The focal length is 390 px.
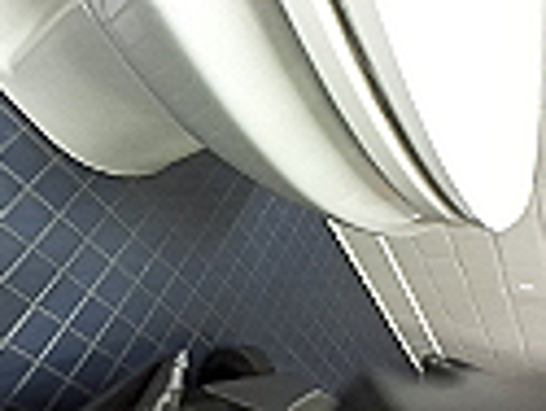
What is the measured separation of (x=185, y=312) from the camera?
2.077ft

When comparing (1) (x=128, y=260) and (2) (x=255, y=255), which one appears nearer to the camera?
(1) (x=128, y=260)

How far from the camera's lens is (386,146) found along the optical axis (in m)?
0.197

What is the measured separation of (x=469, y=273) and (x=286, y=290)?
41.7 centimetres

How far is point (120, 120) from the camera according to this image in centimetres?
42.5

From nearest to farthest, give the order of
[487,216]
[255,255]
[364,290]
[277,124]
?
[277,124], [487,216], [255,255], [364,290]

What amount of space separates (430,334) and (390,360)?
0.480 ft

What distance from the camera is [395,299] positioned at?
112.5 centimetres

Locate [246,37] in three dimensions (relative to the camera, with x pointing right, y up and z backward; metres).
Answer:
(-0.012, 0.078, -0.182)

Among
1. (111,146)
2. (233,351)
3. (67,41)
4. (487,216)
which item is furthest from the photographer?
(233,351)

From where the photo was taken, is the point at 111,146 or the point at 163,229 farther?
the point at 163,229

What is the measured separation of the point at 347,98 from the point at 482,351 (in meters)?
1.183

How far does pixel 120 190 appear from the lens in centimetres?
55.9

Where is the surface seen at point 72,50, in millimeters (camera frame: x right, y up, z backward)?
(-206, 159, -384)

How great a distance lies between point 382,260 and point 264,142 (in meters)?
0.864

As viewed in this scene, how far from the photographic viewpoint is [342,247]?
3.402 feet

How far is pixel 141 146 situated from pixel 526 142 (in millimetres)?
383

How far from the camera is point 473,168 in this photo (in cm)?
23.6

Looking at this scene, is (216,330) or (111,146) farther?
(216,330)

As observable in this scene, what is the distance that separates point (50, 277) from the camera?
47.6 centimetres

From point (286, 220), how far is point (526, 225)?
44.5cm

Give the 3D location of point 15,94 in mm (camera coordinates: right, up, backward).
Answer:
(-308, 134, -440)

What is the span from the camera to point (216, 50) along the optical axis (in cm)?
18.7
